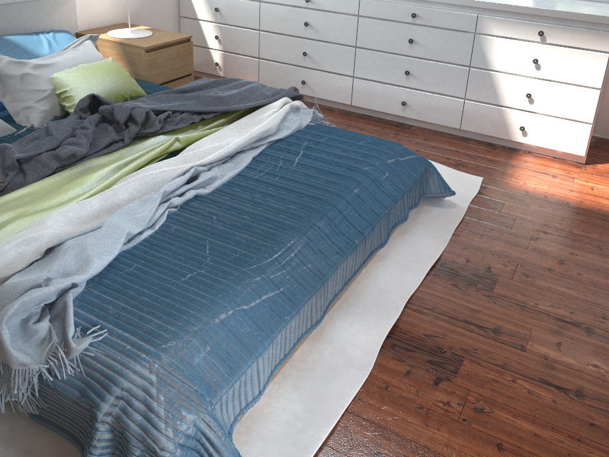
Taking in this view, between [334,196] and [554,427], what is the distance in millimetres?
1057

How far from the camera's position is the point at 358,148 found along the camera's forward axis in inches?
108

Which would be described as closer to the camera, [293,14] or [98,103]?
[98,103]

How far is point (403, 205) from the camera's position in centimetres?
259

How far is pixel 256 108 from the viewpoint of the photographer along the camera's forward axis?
2.99 meters

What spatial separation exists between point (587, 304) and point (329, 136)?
133 cm

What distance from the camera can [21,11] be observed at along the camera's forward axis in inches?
127

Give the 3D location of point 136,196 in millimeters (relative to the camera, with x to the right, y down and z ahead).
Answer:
(-612, -118, 2150)

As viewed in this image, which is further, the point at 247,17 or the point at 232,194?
the point at 247,17

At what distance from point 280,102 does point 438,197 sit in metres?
0.94

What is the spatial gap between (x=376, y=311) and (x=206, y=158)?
2.92 feet

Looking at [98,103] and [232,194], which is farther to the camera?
[98,103]

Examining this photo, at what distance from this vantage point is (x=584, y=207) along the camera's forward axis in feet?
9.77

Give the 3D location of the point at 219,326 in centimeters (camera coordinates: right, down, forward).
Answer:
(-23, 26, 168)

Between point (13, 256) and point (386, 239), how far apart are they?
4.52ft

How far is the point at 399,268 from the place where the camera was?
241 cm

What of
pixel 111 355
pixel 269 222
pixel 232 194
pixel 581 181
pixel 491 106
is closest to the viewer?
pixel 111 355

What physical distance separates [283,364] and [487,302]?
856mm

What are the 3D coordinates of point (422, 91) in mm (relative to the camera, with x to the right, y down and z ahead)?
(775, -888, 3713)

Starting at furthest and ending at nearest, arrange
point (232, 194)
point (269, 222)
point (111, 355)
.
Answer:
point (232, 194) → point (269, 222) → point (111, 355)

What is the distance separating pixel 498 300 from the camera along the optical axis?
7.51 feet

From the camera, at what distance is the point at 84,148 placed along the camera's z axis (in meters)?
2.31

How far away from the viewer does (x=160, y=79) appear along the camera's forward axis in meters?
3.56
